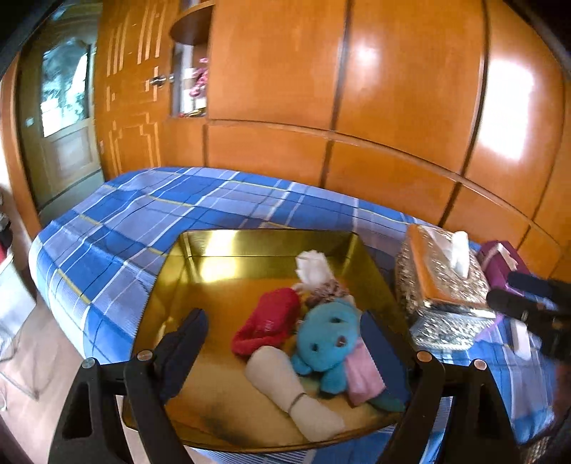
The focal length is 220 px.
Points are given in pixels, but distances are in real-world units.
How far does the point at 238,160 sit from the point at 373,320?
0.635 meters

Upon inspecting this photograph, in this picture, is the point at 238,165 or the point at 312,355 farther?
the point at 238,165

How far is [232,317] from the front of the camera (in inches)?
10.28

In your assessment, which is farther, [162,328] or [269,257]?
[269,257]

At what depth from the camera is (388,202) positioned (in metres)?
0.554

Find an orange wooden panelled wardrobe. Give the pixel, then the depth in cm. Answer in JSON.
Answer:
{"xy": [393, 89], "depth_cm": 37.6}

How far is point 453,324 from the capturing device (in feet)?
0.591

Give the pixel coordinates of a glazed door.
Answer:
[64,96]

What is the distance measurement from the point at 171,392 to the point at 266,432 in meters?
0.156

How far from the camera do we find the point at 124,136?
1068mm

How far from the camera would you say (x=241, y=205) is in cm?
47.2

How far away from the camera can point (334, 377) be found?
0.596 feet

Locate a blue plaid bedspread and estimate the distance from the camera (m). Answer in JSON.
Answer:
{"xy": [143, 214], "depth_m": 0.422}

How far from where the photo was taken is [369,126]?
45.6 cm

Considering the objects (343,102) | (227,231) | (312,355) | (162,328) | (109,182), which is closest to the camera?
(312,355)

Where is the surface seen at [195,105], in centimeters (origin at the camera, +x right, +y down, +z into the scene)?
(-36.6, -59.8, 71.5)

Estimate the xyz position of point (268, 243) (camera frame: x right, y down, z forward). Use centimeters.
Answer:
(-2.3, -0.8, 33.8)

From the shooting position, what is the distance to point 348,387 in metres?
0.178

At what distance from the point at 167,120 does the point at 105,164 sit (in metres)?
1.257

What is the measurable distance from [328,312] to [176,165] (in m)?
0.764
